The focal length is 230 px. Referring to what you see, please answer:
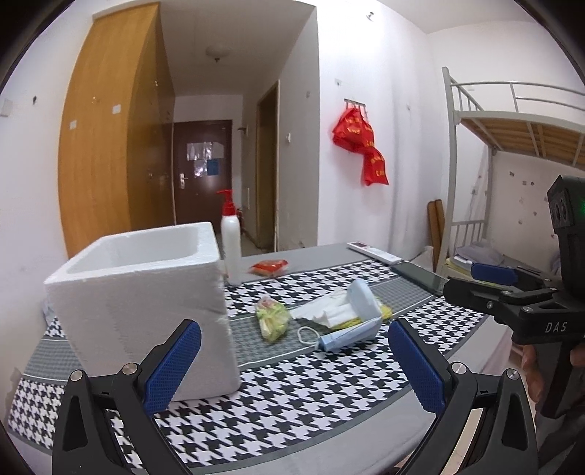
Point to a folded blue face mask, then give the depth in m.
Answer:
(351, 331), 0.274 m

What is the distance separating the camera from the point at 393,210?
1.842 metres

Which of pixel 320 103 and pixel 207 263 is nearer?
pixel 207 263

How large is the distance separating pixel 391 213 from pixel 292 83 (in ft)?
4.861

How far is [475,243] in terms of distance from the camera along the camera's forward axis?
59.01 inches

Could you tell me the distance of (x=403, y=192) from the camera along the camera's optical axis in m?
1.839

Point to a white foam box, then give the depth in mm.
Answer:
[146, 292], 146 mm

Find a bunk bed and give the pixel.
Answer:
(512,145)

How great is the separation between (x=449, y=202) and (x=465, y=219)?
3.253 ft

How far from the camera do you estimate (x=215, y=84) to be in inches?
104.13

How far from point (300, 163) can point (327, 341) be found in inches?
65.12

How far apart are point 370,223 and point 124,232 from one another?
183.1 centimetres

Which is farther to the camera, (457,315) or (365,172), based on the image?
(365,172)

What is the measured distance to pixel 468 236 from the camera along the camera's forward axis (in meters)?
1.506

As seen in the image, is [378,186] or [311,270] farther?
[378,186]

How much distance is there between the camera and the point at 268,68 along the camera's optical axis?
6.693 feet

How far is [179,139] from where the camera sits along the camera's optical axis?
308.5 cm

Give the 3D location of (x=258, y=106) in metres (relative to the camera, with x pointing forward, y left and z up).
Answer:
(2.461, 0.465, 1.933)

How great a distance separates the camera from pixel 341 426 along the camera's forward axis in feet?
0.571

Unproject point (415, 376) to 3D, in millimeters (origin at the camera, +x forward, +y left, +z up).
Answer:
(75, -51, -52)

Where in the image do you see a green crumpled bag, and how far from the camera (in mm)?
(272, 320), 307 mm
